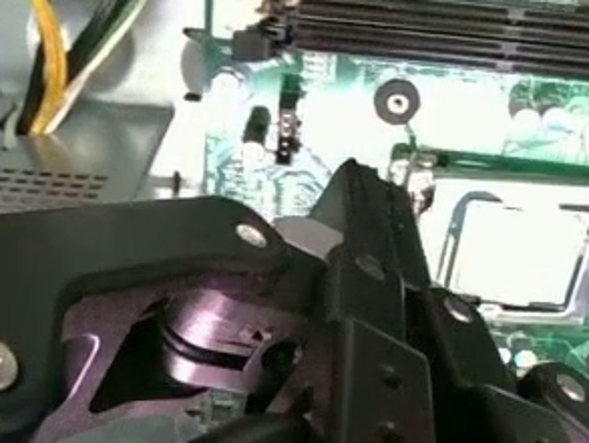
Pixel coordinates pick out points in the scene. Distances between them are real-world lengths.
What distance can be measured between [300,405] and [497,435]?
0.024 m

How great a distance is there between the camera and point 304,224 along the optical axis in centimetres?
13.9

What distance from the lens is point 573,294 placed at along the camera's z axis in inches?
8.81

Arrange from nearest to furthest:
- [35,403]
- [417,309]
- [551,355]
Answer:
1. [35,403]
2. [417,309]
3. [551,355]

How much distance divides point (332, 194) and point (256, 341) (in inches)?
1.90

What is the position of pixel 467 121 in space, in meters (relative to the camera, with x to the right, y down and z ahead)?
(0.045, -0.025, 0.206)

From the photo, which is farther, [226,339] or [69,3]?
[69,3]

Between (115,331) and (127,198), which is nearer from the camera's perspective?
(115,331)

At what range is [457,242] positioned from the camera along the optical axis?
218 mm

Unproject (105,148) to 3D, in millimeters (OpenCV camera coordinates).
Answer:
(-47, -18, 199)

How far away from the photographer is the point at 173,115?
0.221m

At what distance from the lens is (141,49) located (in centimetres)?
21.2

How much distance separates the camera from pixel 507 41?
0.190m

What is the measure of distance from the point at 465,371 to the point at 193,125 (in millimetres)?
131

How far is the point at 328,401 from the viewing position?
0.085 metres

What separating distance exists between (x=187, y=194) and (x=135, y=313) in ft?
0.437

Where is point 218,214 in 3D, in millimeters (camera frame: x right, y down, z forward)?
(-11, -1, 114)

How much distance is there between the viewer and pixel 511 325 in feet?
0.769

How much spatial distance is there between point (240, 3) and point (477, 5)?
0.182ft

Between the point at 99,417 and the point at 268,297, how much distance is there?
0.028m

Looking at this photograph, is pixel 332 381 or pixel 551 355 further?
pixel 551 355

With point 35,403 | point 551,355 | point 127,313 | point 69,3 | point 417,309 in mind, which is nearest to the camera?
point 35,403

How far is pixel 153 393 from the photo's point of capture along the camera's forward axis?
10.7 centimetres
